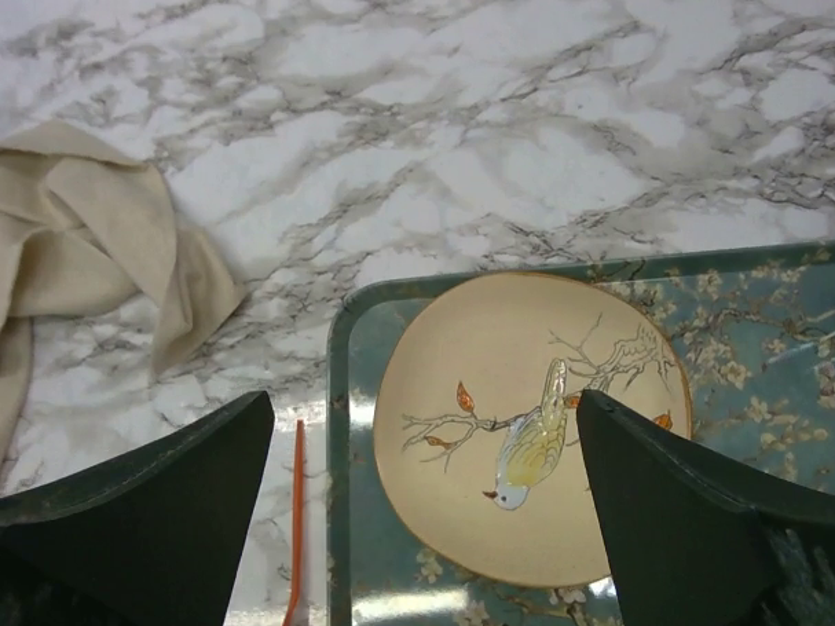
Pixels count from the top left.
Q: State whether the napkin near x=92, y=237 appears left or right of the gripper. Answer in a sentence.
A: Horizontally, the napkin near x=92, y=237 is offset from the gripper to the left.
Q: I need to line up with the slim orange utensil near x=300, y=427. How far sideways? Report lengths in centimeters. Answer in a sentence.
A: The left-right offset of the slim orange utensil near x=300, y=427 with respect to the end effector is 9.9 cm to the left.
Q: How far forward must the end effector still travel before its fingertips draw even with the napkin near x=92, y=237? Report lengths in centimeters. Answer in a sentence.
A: Projected onto the approach axis, the distance from the fingertips to the napkin near x=92, y=237 comes to 27.6 cm.
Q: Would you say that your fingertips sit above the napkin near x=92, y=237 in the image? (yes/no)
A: No.
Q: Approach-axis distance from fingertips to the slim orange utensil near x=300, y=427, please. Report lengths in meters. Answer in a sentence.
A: The gripper's remaining advance to be level with the slim orange utensil near x=300, y=427 is 0.125 m.
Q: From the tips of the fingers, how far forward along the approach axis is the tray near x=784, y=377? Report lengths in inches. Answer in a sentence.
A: Counting only the direction the gripper points, the tray near x=784, y=377 is ahead of the jaw tips by 4.8 in.
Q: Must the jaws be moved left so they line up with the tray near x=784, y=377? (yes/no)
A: no
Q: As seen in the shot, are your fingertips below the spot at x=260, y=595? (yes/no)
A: No.
